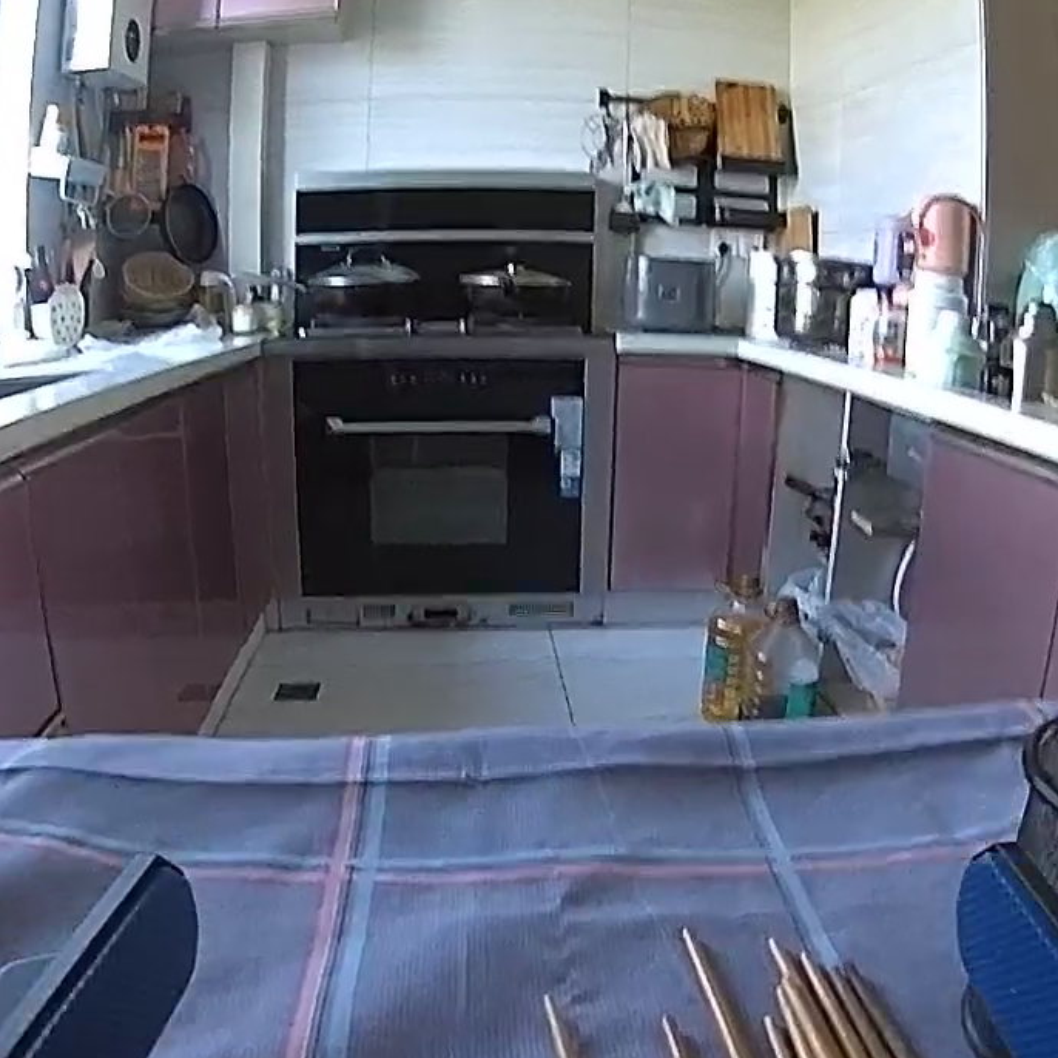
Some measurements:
Question: Tell me if the oven located at (444,489) would slide into a 1 m opening without touching the sides.
(A) Yes
(B) No
Answer: A

Question: Is the oven located at (444,489) nearer to the camera than the blue checked cloth located at (321,983), or the other way round?
(A) the blue checked cloth
(B) the oven
Answer: A

Question: How much is the distance from the blue checked cloth located at (321,983) to the oven located at (444,489)?
(A) 2.19 m
(B) 1.06 m
Answer: A

